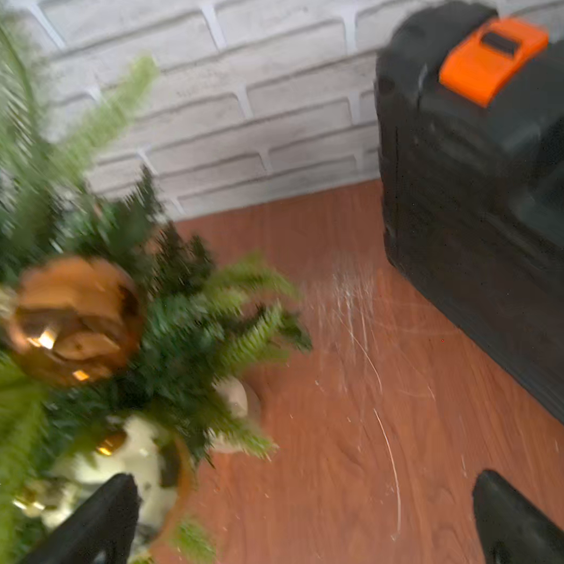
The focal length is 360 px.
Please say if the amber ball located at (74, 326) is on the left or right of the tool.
Left.

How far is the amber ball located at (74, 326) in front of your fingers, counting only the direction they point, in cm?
Roughly 6 centimeters.

